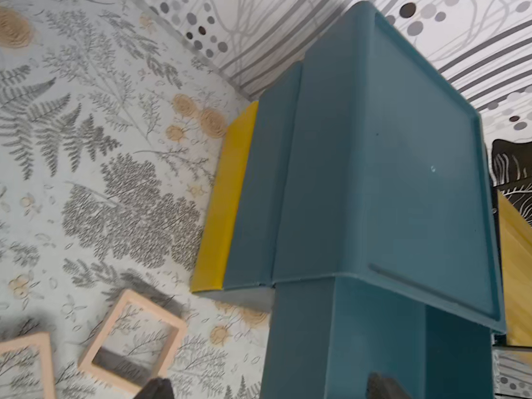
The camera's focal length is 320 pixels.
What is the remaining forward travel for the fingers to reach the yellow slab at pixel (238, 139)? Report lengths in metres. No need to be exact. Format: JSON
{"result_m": 0.30}
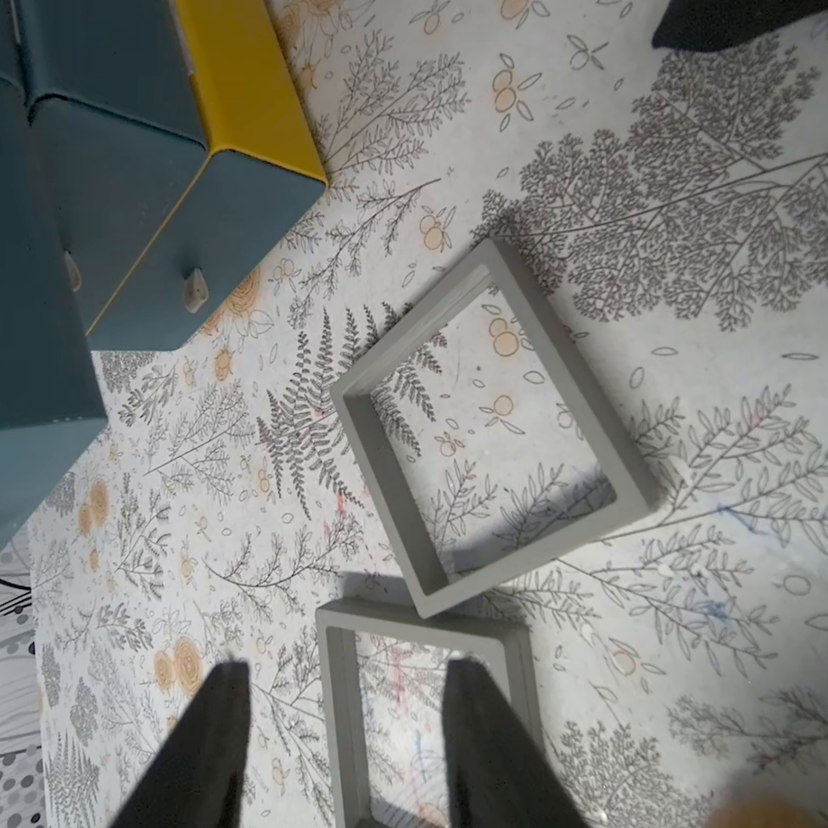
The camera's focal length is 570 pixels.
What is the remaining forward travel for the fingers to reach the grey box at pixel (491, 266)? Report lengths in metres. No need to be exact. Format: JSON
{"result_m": 0.15}
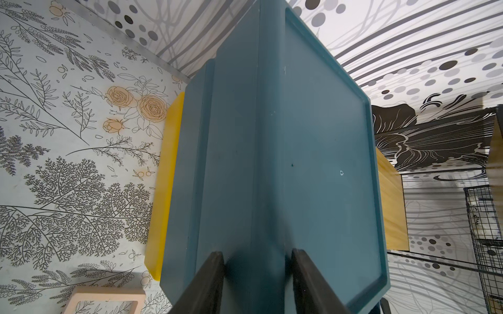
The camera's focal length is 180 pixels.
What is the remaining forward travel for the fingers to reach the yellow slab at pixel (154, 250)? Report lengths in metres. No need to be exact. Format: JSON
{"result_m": 0.07}
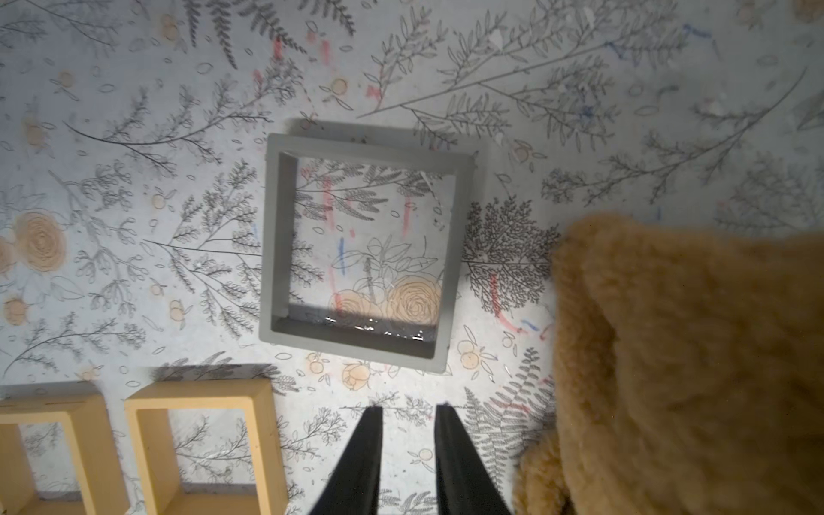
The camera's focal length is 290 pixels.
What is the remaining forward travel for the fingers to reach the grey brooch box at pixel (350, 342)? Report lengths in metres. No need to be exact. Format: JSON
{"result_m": 0.07}
